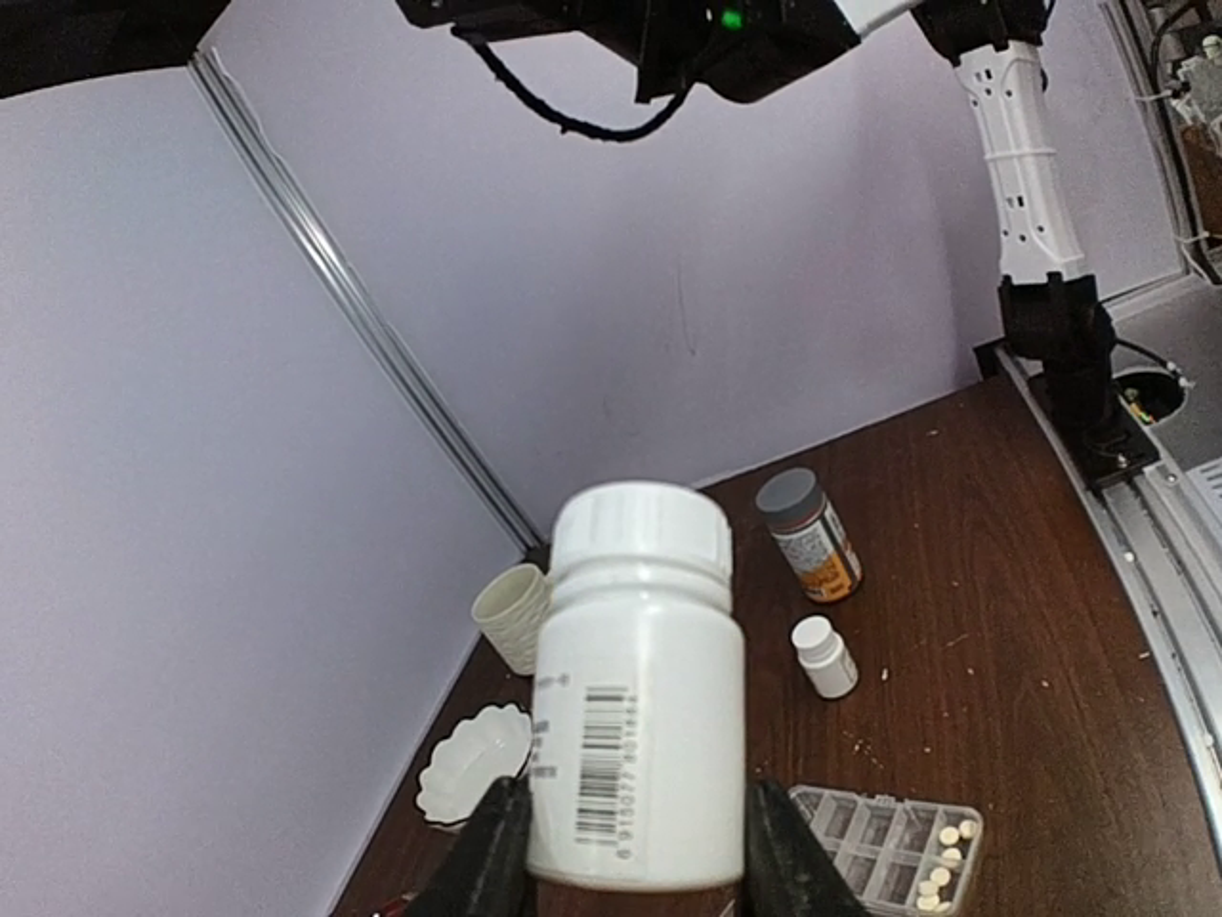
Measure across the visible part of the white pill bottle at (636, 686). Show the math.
Actual size ≈ 3.0 cm
Edge pixels: (536, 683), (744, 690)
Size in pixels = √((744 − 536)² + (690 − 683)²) = 208 px
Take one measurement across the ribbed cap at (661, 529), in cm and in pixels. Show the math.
Actual size ≈ 2.7 cm
Edge pixels: (557, 526), (731, 532)
Size in pixels = √((731 − 557)² + (532 − 526)²) = 174 px
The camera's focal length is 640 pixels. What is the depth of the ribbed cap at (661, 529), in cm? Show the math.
Distance = focal length × actual size / size in pixels = 640 × 2.7 / 174 = 9.9 cm
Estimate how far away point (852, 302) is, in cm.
70.2
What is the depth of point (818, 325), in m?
0.728
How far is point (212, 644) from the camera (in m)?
0.543
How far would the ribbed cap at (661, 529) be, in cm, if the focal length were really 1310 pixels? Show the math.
Distance = focal length × actual size / size in pixels = 1310 × 2.7 / 174 = 20.3 cm
